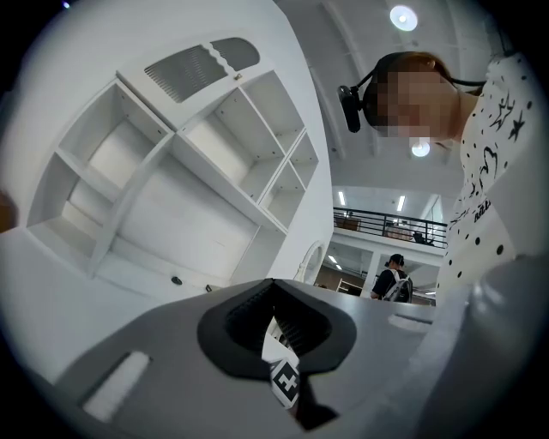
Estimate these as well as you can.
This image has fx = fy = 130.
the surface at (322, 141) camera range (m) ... 1.49
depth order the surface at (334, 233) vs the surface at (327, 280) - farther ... surface at (327, 280)
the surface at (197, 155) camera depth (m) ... 0.35
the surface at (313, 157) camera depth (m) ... 0.90
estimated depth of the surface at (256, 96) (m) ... 0.64
